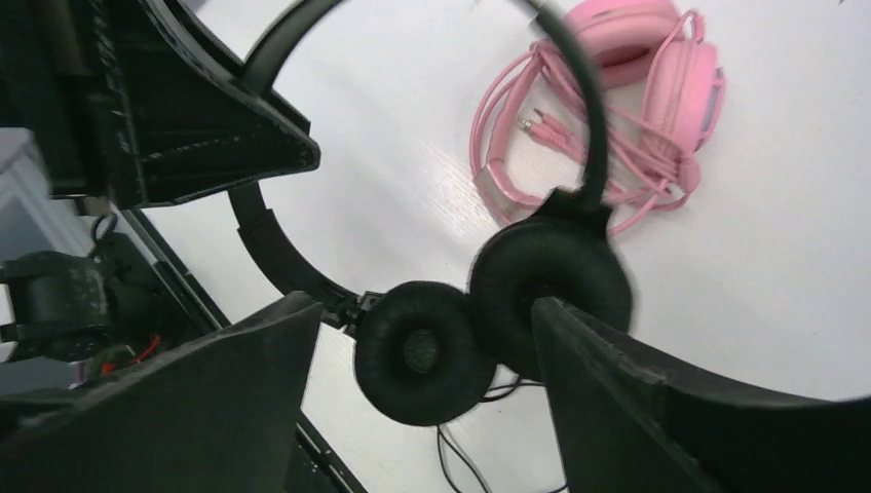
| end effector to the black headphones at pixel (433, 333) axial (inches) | 0.7 |
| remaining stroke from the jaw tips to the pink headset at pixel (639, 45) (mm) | 262 |
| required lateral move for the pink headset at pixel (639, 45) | right |
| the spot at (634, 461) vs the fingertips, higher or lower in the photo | lower |
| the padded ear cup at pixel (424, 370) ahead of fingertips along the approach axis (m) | 0.005 |
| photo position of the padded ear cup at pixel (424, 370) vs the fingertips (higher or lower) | lower |
